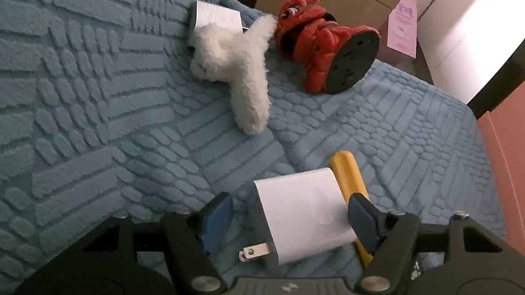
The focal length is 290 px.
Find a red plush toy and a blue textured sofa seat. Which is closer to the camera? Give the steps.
Red plush toy: pixel (323, 32), depth ≈ 20.9 cm
Blue textured sofa seat: pixel (388, 129), depth ≈ 26.7 cm
Compare the depths: 20.9 < 26.7
Closer: red plush toy
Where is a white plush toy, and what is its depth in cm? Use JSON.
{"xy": [234, 63], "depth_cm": 19.8}
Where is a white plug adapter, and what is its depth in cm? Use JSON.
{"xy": [303, 217], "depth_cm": 15.7}
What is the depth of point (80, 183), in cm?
11.0
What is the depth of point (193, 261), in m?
0.069
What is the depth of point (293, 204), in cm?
15.9
